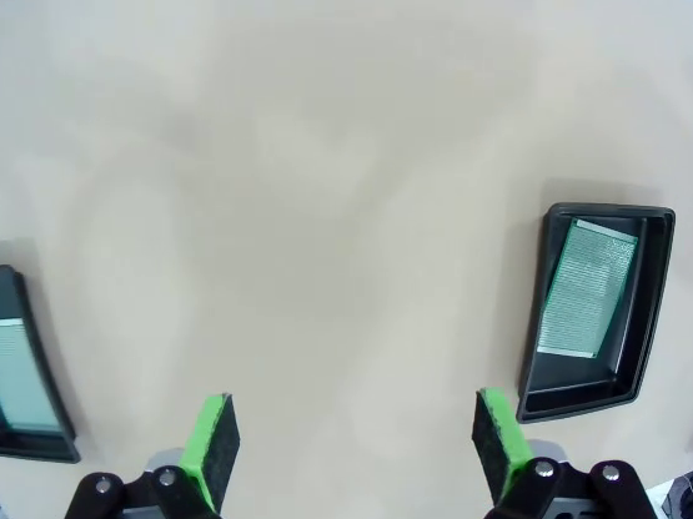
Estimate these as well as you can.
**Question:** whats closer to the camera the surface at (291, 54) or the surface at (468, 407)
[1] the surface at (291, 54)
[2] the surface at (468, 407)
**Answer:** [1]

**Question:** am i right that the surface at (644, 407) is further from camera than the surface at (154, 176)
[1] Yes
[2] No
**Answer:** [1]

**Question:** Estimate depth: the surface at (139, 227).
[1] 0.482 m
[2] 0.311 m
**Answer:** [2]

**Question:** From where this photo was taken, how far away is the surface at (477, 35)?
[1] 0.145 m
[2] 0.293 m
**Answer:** [2]

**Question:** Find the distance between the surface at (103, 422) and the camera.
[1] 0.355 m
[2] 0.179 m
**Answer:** [1]

